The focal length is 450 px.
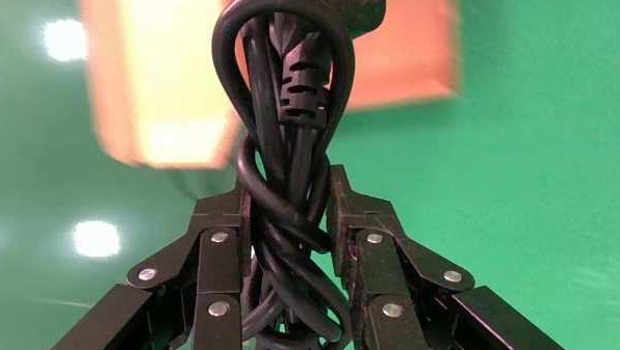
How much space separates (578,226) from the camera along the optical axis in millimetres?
405

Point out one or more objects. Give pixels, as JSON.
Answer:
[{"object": "box", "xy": [168, 48]}, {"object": "power cord", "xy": [286, 100]}]

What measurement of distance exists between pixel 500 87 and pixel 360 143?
0.130m

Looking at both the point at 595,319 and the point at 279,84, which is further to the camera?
the point at 595,319

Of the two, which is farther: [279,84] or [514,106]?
[514,106]

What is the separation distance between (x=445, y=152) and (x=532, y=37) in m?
0.116

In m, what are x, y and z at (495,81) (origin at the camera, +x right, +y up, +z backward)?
(0.158, 0.080, -0.405)

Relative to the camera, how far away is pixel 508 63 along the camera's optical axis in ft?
1.314

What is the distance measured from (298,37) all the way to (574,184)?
347 millimetres

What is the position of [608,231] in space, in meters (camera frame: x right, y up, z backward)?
(0.246, -0.047, -0.399)

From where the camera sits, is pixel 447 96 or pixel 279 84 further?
pixel 447 96

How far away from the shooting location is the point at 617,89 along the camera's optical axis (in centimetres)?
38.2

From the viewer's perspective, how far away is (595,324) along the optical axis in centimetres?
41.2

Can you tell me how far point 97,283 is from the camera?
55.5 centimetres

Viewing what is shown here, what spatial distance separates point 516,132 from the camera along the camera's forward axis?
407 millimetres

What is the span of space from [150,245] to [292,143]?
42.8 centimetres

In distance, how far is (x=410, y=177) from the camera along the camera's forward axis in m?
0.438

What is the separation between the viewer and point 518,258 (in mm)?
422
